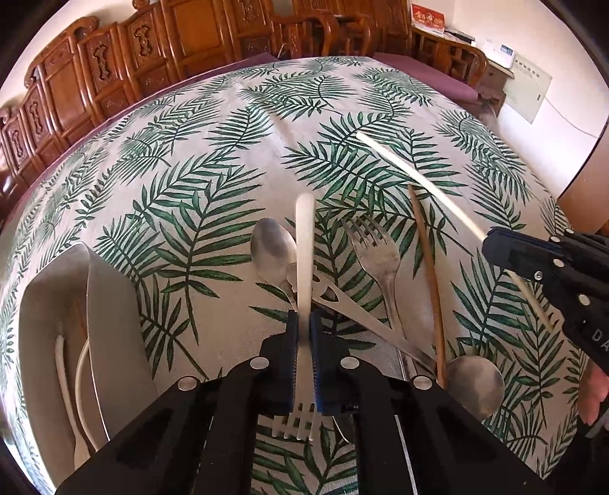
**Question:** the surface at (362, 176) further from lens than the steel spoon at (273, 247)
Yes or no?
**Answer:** yes

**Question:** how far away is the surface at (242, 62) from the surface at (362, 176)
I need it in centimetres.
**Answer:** about 98.1 centimetres

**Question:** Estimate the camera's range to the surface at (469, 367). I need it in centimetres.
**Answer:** about 11.1 centimetres

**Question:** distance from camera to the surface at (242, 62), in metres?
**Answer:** about 0.710 metres

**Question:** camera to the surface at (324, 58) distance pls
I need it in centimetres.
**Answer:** about 38.8 centimetres

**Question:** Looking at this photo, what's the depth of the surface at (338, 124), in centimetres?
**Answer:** about 23.1 centimetres

